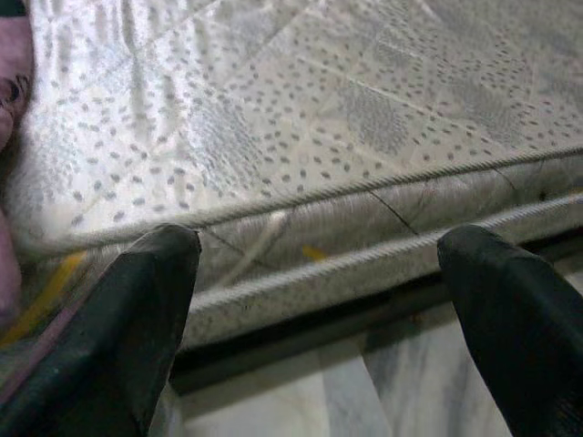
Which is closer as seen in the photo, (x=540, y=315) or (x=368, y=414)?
(x=540, y=315)

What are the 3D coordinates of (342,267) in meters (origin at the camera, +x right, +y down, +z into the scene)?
(0.045, 0.048, 0.343)

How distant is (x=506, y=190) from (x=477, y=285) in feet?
1.168

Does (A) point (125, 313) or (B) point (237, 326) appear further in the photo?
(B) point (237, 326)

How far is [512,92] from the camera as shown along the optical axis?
1.495ft

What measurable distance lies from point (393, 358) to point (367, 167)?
476 mm

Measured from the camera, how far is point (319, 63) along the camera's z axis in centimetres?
41.6

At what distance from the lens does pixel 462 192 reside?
363 mm

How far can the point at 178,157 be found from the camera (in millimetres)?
307

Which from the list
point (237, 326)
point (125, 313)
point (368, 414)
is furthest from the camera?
point (368, 414)

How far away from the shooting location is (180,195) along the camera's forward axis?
0.287 metres

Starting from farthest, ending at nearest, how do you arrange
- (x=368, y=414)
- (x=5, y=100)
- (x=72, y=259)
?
1. (x=368, y=414)
2. (x=5, y=100)
3. (x=72, y=259)

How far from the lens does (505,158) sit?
0.377 m

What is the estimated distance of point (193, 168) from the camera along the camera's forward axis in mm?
303

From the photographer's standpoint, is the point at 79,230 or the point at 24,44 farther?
the point at 24,44

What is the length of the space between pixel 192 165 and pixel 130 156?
0.050 m

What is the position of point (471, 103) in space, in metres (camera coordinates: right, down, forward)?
(0.206, -0.129, 0.427)

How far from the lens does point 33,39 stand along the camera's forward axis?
359mm

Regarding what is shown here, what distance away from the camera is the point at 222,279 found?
30.2cm

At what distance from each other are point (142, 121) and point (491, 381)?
32.1cm

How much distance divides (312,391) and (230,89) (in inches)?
19.91

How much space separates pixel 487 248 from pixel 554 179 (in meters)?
0.421

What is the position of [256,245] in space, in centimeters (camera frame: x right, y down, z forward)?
(-2.9, 2.4, 29.6)
